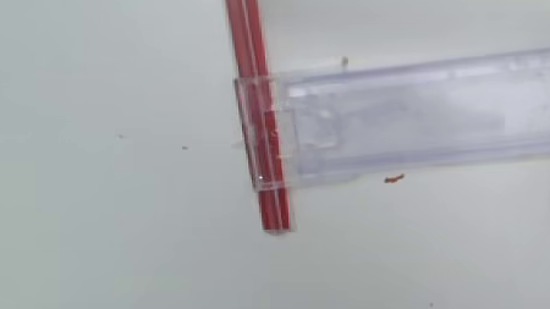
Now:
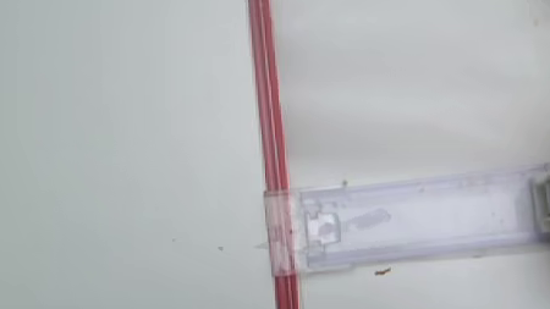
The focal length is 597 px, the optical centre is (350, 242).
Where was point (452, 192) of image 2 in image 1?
[493, 76]
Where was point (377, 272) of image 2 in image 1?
[387, 179]
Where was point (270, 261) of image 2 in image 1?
[250, 168]
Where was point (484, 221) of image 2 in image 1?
[532, 116]
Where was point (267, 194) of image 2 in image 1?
[239, 82]
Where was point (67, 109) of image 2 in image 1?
out of view
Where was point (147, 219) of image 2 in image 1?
[81, 113]
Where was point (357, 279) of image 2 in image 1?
[363, 189]
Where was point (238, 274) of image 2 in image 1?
[212, 184]
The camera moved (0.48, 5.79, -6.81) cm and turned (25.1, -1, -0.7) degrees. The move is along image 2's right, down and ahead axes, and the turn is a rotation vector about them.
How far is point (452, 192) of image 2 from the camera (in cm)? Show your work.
Same point in image 1: (493, 76)
Lens distortion: small
Without the rotation = (493, 76) rotated by (-25.1, 1, 0.7) degrees = (501, 344)
Disparity in y = 344 − 192 = 152 px
Pixels from centre = 344 − 242 = 102 px
Depth = (focal length × move down − pixels from centre × move ahead) ÷ disparity = (597 × 5.79 − 102 × (-6.81)) ÷ 152 = (3456.63 − (-694.62)) ÷ 152 = 4151.25 ÷ 152 = 27.3 cm
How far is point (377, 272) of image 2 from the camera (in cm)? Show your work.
Same point in image 1: (387, 179)
Lens distortion: small
Without the rotation = (387, 179) rotated by (-25.1, 1, 0.7) degrees = (399, 449)
Disparity in y = 449 − 272 = 177 px
Pixels from centre = 449 − 242 = 207 px
Depth = (focal length × move down − pixels from centre × move ahead) ÷ disparity = (597 × 5.79 − 207 × (-6.81)) ÷ 177 = (3456.63 − (-1409.67)) ÷ 177 = 4866.3 ÷ 177 = 27.5 cm
